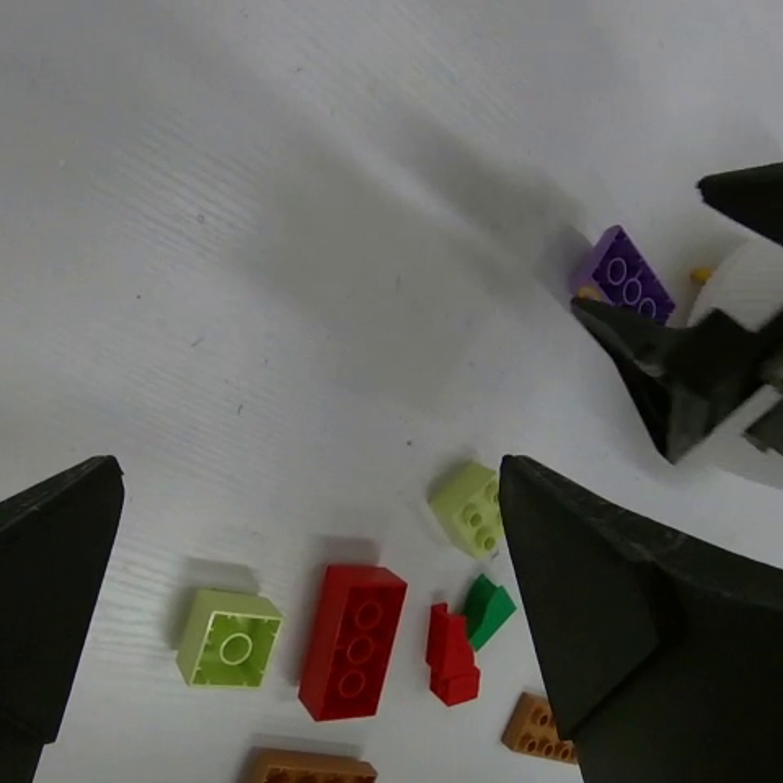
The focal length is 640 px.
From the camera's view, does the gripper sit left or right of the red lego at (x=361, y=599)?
Left
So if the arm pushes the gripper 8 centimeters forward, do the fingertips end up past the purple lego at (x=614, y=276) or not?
No
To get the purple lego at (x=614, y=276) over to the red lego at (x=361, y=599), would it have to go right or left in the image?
Left
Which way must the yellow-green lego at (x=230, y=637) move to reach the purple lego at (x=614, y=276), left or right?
Right
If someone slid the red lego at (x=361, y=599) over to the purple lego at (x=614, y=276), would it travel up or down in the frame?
Up
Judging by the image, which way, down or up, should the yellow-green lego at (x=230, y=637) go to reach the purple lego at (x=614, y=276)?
Up
